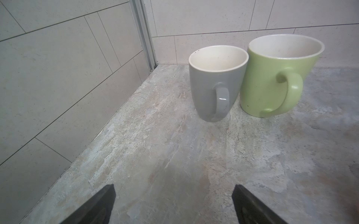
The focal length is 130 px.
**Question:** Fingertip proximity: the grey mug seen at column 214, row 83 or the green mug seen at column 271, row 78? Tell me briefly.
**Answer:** Closer one's the grey mug.

